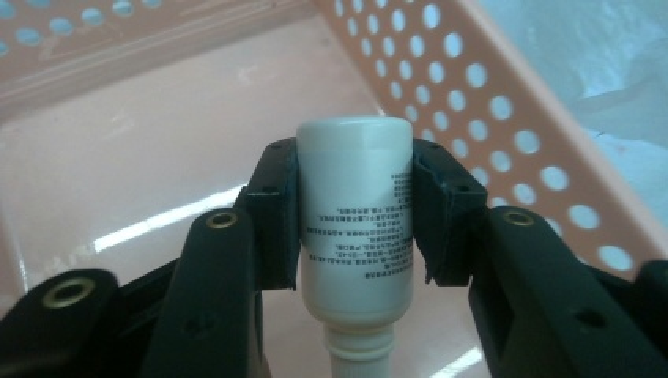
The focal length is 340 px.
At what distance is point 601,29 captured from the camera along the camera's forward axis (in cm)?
22.9

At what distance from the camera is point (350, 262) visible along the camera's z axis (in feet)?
0.26

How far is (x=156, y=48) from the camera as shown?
0.634ft

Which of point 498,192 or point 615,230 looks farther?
point 498,192

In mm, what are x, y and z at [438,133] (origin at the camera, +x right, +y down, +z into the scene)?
(48, -26, 159)

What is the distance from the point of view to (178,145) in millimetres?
177

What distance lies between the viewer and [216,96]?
0.618 ft

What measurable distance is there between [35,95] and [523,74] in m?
0.23

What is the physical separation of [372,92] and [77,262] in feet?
0.56

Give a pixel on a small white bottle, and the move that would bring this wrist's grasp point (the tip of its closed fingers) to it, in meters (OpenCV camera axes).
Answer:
(355, 216), offset (0.000, 0.011, -0.030)

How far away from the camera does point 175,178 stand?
0.17m

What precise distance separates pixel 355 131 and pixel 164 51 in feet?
0.55

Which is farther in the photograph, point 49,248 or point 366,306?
point 49,248

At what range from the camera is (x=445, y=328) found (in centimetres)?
16.1

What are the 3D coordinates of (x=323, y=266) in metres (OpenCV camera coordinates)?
(-0.003, 0.019, 0.082)

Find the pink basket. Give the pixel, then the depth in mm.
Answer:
(504, 117), 122 mm

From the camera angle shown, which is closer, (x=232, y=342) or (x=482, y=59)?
(x=232, y=342)

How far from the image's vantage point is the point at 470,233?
0.07 m

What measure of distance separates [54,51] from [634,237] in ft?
0.85
